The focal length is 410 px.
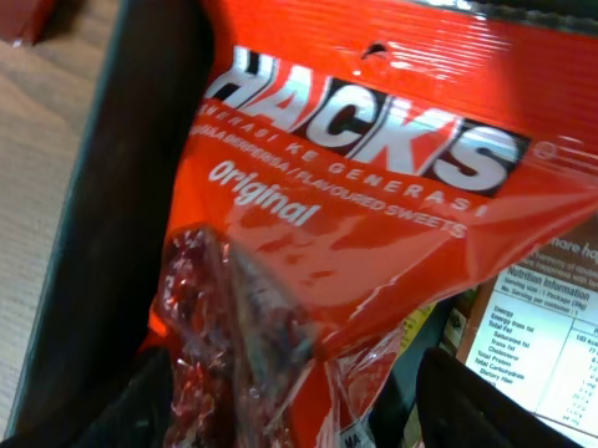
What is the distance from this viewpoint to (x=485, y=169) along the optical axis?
8.5 cm

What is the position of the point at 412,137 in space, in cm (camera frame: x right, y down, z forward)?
(2.6, -2.0, 9.5)

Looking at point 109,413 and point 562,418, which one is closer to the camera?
point 109,413

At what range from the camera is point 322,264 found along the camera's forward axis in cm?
8.2

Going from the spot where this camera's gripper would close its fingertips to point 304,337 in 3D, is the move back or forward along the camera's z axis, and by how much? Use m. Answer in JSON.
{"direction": "back", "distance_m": 0.017}

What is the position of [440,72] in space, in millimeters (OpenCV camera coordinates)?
(32, -35, 93)

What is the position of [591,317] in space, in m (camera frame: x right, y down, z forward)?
(0.093, 0.030, 0.130)

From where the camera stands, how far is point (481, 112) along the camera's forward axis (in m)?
0.09

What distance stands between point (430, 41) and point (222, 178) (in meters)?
0.06

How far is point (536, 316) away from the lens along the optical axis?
5.17 inches

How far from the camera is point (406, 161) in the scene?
0.09 meters

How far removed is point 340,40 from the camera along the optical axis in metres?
0.10

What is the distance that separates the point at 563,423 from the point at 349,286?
0.357 feet

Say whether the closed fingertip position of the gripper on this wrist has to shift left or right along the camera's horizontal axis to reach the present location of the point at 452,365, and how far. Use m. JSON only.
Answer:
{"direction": "right", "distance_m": 0.034}

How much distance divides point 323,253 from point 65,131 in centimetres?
14.3

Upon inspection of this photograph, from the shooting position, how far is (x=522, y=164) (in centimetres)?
8.4

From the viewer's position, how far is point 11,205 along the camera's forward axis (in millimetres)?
173

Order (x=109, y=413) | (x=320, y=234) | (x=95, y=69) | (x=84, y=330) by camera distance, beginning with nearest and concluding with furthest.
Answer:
(x=109, y=413)
(x=320, y=234)
(x=84, y=330)
(x=95, y=69)

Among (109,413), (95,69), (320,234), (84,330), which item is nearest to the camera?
(109,413)

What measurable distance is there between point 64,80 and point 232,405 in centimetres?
15.4

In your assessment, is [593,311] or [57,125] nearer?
[593,311]

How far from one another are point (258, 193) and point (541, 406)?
0.12 metres

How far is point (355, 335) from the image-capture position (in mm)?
79

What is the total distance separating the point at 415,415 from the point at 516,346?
0.158 feet

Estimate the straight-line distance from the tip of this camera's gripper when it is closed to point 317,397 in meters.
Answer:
0.01

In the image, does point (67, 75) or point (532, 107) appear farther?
point (67, 75)

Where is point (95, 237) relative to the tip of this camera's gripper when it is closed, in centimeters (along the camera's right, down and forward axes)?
(-5.2, -3.0, 1.1)
